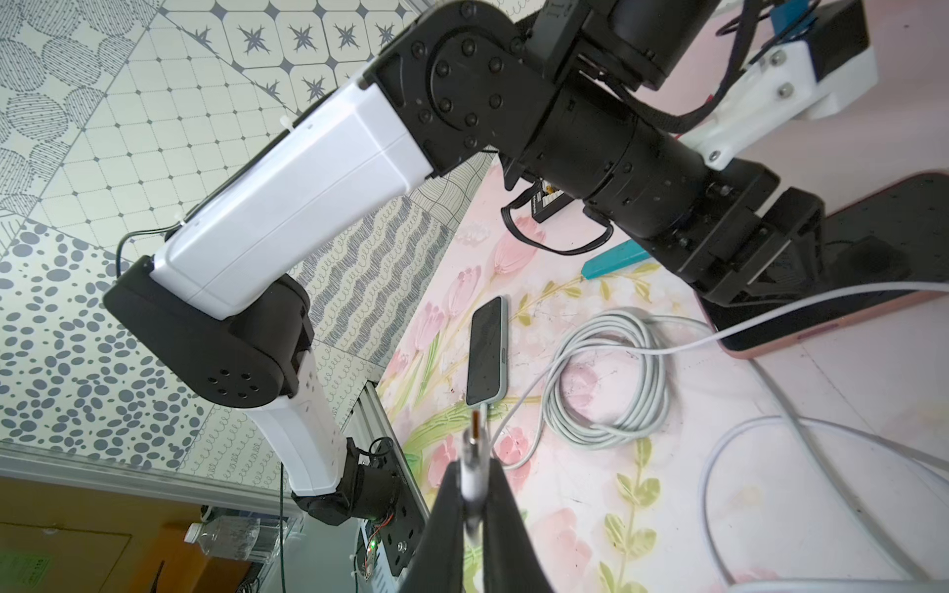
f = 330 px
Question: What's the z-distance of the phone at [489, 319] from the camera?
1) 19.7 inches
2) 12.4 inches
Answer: 1) 19.7 inches

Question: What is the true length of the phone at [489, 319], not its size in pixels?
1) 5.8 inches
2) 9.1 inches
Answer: 1) 5.8 inches

